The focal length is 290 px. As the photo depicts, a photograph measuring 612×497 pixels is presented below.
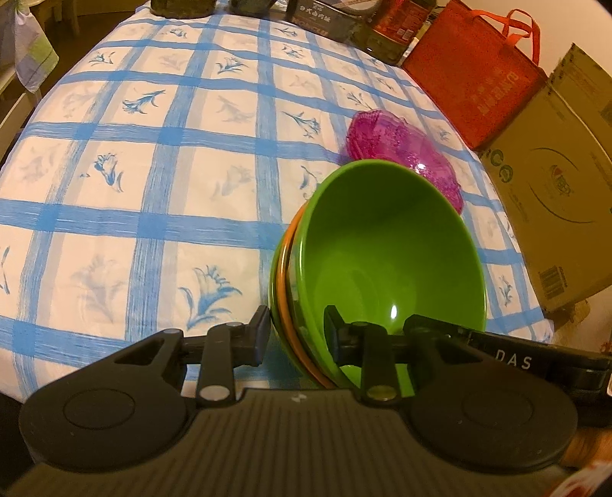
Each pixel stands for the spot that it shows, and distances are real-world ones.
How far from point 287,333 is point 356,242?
102mm

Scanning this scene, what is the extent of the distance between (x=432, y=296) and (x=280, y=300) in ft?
0.421

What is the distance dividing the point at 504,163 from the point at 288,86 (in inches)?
19.65

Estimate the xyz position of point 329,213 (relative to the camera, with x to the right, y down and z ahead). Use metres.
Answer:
(0.020, -0.018, 0.180)

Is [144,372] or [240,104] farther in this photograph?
[240,104]

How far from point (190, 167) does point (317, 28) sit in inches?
21.77

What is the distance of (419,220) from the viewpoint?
0.196 metres

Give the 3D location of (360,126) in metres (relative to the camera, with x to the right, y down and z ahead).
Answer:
(0.080, -0.151, 0.344)

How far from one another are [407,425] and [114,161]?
31.9 centimetres

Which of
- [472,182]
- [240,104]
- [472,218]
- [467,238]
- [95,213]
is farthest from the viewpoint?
[472,182]

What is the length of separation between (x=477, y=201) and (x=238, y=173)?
0.435 m

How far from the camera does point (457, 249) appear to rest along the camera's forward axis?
187mm

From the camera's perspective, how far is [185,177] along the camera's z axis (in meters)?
0.269

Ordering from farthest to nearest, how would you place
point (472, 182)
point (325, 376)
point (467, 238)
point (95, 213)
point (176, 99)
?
1. point (472, 182)
2. point (176, 99)
3. point (95, 213)
4. point (467, 238)
5. point (325, 376)

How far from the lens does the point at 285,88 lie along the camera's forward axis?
399 mm

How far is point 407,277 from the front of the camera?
0.683 feet

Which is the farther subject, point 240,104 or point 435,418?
point 240,104

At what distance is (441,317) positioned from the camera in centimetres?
18.8

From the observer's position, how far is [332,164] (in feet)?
1.136

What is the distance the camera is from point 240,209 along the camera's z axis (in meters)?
0.276

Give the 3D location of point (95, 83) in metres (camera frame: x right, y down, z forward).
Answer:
(-0.288, -0.225, 0.280)

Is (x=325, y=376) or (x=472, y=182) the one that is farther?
(x=472, y=182)

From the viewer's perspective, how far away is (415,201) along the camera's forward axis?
0.189 meters
